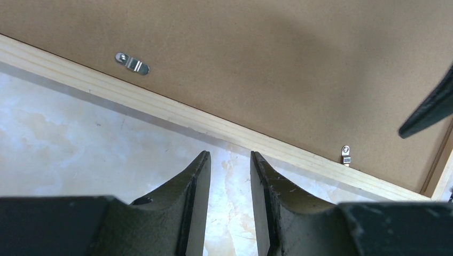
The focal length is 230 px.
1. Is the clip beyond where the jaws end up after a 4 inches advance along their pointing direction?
no
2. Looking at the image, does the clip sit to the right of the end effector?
no
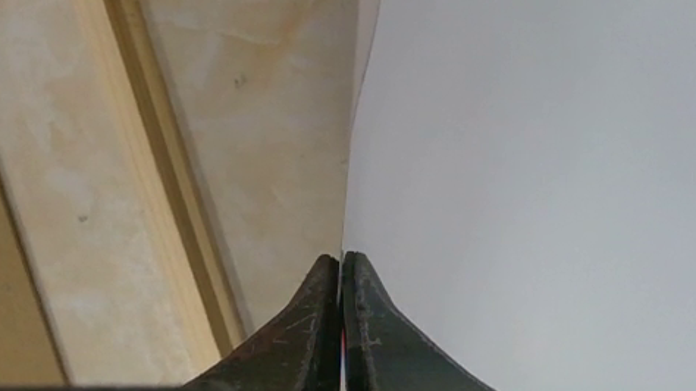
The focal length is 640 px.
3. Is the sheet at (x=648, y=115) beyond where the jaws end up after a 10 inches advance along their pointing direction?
no
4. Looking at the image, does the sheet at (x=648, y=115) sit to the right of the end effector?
yes
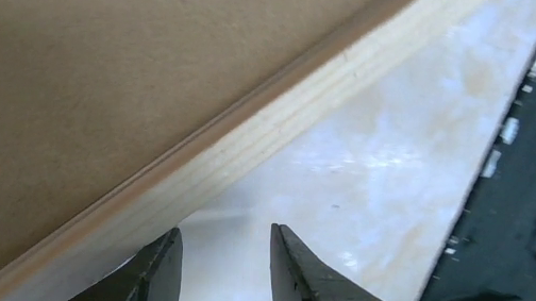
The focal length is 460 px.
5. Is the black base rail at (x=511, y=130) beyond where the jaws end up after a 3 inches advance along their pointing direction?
no
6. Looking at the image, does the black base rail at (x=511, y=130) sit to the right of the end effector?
yes
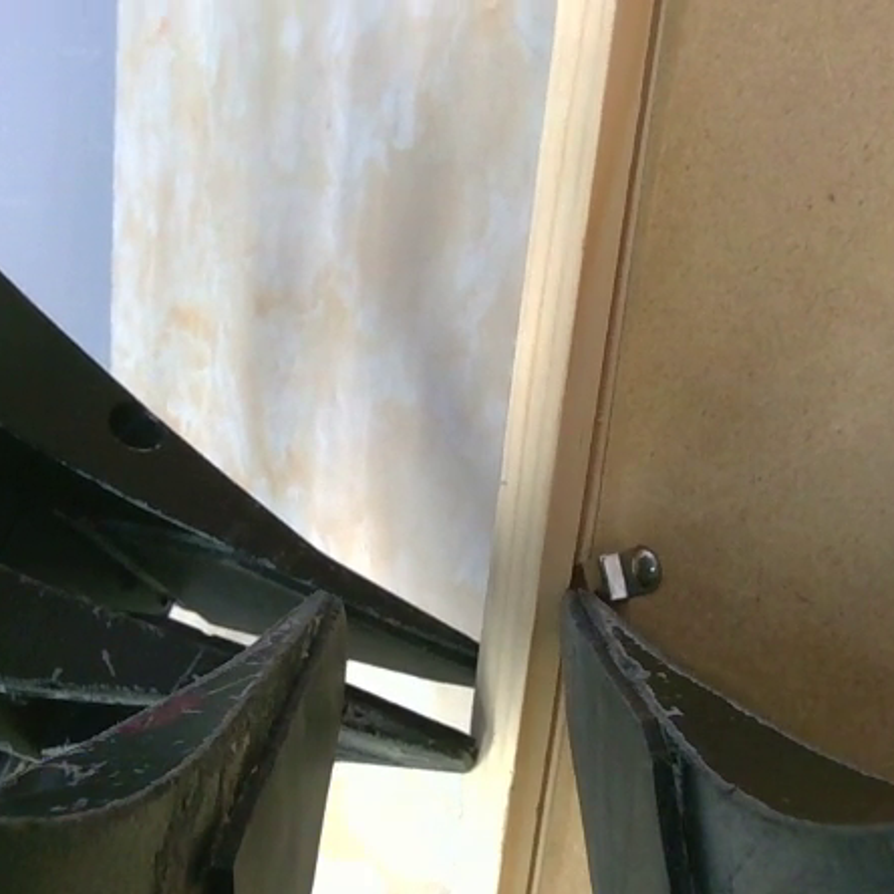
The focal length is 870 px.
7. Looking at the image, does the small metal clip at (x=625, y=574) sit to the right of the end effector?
yes
